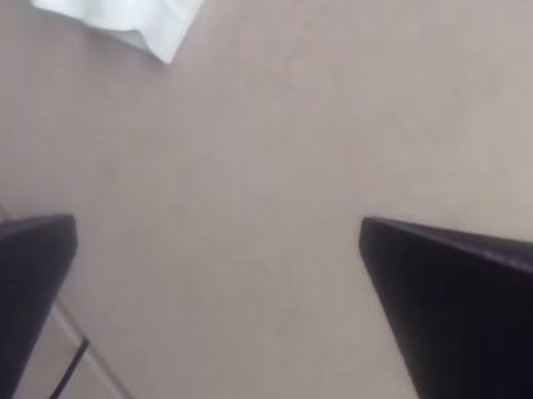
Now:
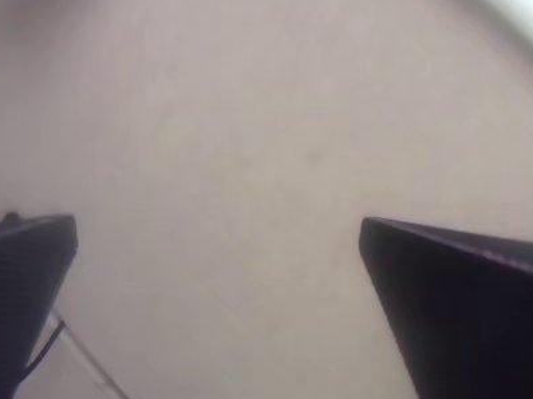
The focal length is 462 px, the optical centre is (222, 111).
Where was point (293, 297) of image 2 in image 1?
[392, 365]
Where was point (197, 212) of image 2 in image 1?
[293, 264]
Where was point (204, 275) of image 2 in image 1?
[287, 331]
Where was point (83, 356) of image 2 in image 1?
[113, 383]
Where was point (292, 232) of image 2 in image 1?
hidden
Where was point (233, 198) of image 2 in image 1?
[344, 255]
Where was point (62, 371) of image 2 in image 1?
[83, 391]
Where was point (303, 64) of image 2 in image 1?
[464, 111]
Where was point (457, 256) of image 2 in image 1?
on the gripper
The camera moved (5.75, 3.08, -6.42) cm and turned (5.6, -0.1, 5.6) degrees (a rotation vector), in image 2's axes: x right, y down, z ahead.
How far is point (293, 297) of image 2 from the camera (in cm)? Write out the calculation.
Same point in image 1: (392, 365)
Lens distortion: too large to triangulate
Depth ≈ 24.5 cm
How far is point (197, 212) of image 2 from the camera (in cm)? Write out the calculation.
Same point in image 1: (293, 264)
Lens distortion: too large to triangulate
Depth ≈ 26.9 cm
